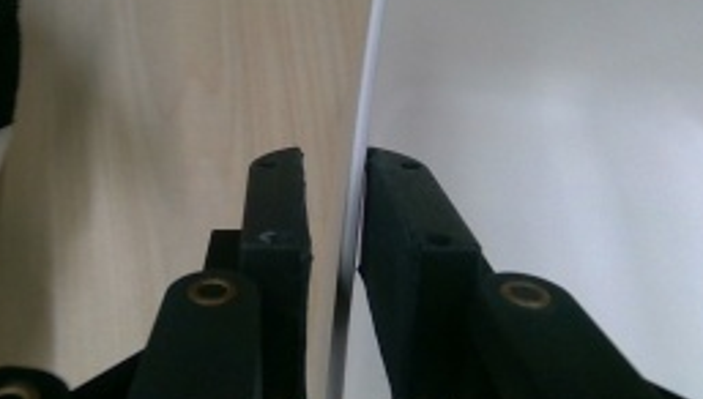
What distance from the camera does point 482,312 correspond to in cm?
7.1

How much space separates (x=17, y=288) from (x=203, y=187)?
8.4 cm

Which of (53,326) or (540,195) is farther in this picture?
(540,195)

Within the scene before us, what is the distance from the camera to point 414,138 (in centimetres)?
25.7

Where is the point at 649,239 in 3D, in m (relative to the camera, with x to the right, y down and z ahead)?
(0.118, 0.015, 0.257)

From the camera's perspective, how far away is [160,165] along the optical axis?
0.24 meters

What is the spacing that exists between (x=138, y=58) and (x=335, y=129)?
0.305 feet

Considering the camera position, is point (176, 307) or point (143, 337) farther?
point (143, 337)

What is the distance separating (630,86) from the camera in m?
0.26

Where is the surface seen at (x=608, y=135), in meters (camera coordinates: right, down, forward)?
(0.107, -0.028, 0.265)

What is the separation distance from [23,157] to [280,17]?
0.13 meters

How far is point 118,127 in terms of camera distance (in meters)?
0.24

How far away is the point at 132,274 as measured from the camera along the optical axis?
0.23 m

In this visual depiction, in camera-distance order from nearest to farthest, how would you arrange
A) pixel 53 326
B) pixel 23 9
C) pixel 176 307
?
pixel 176 307, pixel 53 326, pixel 23 9

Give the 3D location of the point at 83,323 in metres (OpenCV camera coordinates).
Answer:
(-0.105, 0.049, 0.226)

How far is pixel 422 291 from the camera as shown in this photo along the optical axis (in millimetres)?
77

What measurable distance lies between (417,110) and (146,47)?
12.3 cm

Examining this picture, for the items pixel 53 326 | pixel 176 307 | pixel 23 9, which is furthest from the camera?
pixel 23 9

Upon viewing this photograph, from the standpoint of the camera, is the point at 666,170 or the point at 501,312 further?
the point at 666,170

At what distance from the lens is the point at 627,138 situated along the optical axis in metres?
0.27

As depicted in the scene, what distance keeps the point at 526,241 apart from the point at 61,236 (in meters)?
0.19

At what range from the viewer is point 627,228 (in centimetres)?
25.8

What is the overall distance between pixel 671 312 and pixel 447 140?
0.11 metres
